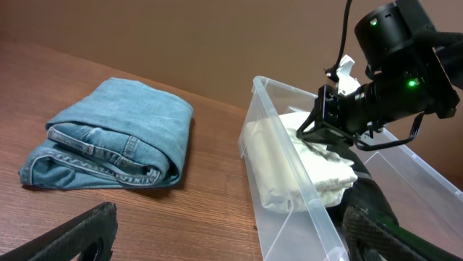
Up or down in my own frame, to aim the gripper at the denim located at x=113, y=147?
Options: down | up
down
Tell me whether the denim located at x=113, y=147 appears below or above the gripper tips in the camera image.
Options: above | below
above
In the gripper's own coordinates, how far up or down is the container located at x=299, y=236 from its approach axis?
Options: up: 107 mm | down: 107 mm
down: 107 mm
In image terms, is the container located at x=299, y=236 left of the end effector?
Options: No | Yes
No
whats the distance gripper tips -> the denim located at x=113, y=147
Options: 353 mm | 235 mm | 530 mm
235 mm
